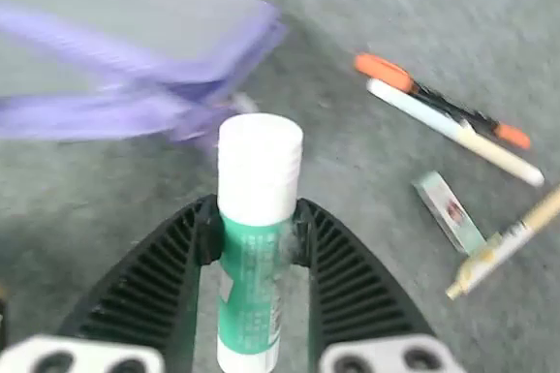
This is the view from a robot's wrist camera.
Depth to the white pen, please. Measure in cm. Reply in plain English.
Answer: From the viewpoint of this photo, the white pen is 31.6 centimeters away.
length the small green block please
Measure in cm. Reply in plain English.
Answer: The estimated length of the small green block is 6.0 centimeters.
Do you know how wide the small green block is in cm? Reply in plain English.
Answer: To grasp the small green block, the gripper must open about 2.0 centimeters.
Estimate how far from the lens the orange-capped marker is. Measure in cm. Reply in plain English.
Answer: Measured from the camera, the orange-capped marker is 31.7 centimeters away.
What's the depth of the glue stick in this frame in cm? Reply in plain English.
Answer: The glue stick sits 11.3 centimeters from the camera.
